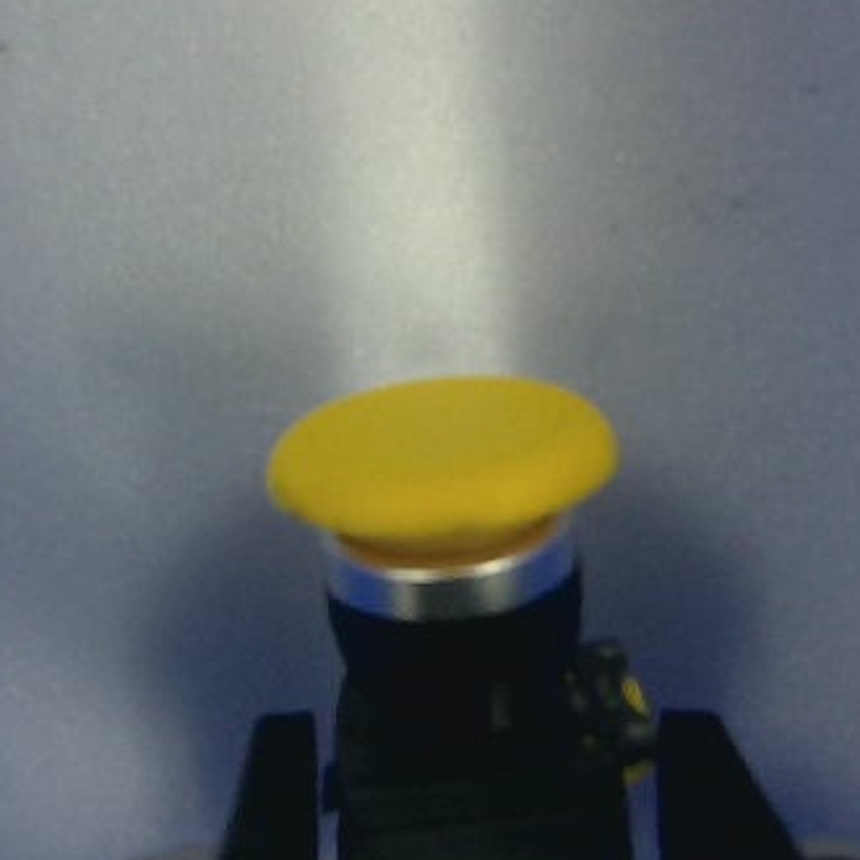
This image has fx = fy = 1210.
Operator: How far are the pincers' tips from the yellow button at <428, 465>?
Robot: approx 52 millimeters
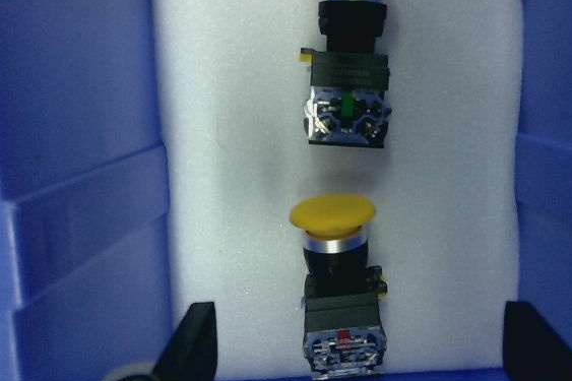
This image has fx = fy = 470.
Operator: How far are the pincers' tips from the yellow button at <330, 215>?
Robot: approx 56 millimeters
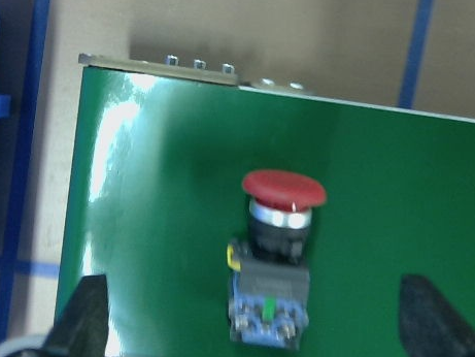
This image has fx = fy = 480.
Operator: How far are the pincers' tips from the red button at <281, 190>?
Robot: approx 76 millimeters
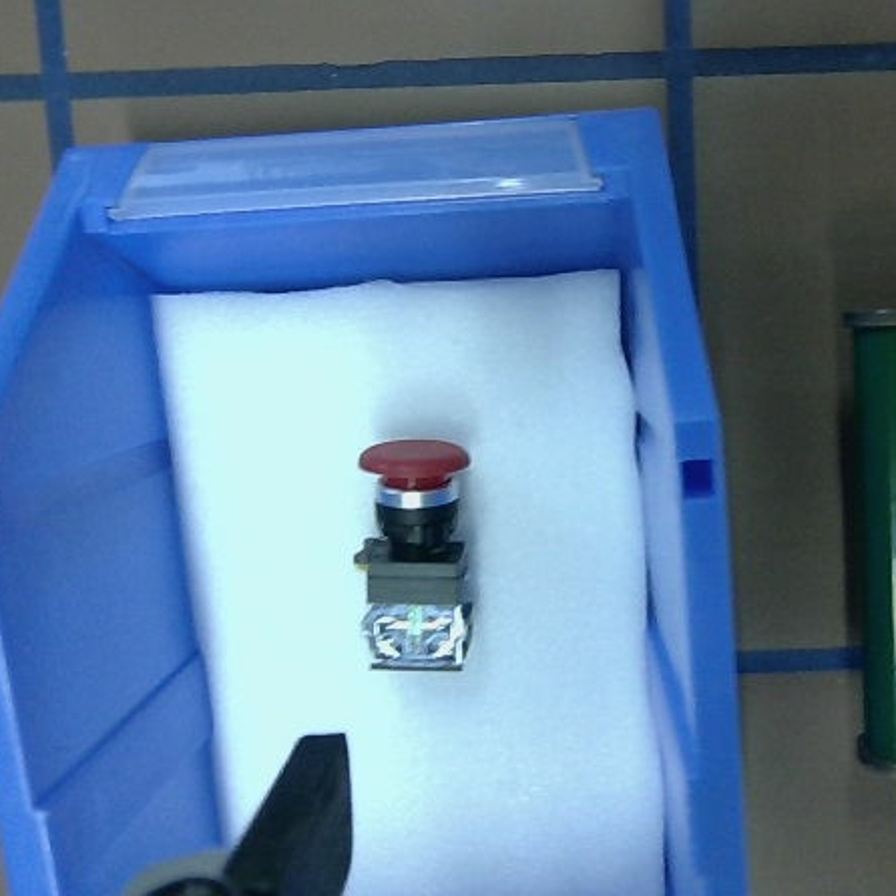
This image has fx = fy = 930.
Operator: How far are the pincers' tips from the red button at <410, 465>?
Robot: approx 170 millimeters
